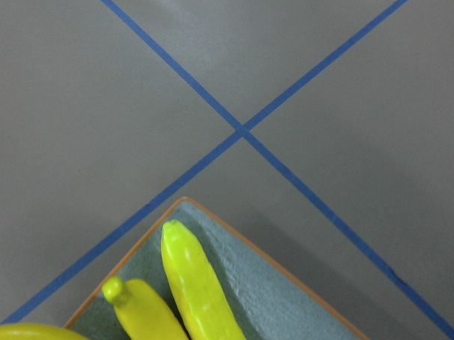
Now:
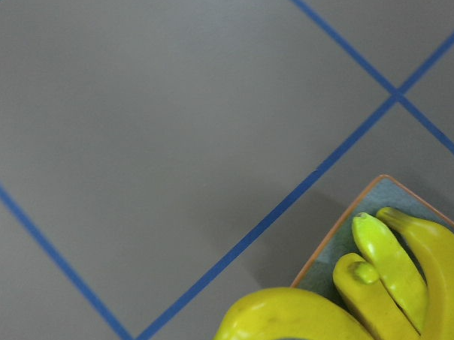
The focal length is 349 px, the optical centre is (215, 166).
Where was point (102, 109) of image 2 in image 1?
out of view
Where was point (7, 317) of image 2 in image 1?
out of view
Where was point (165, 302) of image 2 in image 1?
out of view
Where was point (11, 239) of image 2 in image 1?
out of view
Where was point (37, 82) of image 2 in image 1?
out of view
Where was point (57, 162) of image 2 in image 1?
out of view
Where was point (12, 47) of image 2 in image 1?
out of view
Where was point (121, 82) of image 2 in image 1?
out of view
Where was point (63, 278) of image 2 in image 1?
out of view
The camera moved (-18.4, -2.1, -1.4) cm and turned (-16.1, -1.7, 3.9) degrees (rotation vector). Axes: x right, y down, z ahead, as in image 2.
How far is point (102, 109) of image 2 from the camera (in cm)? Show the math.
Match in image 1: out of view, so can't triangulate
Depth ≈ 39.3 cm
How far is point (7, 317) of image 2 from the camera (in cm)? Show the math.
Match in image 1: out of view, so can't triangulate
Depth ≈ 36.0 cm
